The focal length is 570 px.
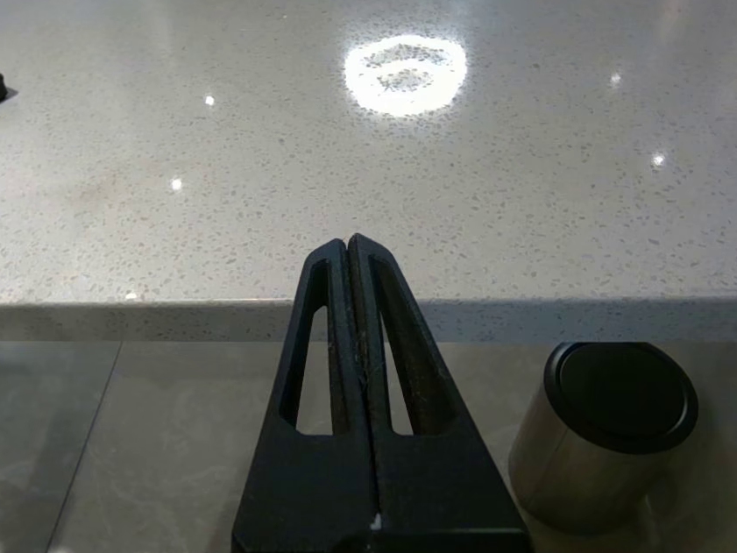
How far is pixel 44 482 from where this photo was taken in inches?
41.98

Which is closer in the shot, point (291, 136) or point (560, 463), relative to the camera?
point (291, 136)

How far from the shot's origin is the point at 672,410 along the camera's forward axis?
83.4 cm

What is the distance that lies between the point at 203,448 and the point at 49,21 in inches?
32.39

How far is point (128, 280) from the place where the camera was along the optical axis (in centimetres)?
31.4

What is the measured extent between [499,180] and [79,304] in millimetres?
260

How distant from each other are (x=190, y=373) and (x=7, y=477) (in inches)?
16.60

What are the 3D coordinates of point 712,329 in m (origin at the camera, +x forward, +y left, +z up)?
(0.308, -0.174, -0.027)

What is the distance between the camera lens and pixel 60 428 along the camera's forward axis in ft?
3.744

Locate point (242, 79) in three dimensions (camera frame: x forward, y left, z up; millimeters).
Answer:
(464, 106, 165)

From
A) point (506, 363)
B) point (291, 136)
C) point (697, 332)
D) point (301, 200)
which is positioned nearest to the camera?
point (697, 332)

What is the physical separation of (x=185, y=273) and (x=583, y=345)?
29.27 inches

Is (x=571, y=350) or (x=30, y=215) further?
(x=571, y=350)

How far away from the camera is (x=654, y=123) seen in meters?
0.389

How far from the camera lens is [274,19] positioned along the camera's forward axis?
0.536 m

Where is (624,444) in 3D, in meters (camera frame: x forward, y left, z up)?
(0.804, -0.344, -0.229)

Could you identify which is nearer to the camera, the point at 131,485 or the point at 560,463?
the point at 560,463

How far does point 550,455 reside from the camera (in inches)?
35.36

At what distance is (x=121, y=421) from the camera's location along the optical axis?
1152 mm

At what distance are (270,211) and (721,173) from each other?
10.50 inches

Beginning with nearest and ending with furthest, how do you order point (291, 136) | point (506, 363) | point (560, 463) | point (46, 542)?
point (291, 136), point (560, 463), point (46, 542), point (506, 363)

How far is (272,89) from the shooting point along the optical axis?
1.468ft

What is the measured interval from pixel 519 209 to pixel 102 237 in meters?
0.255
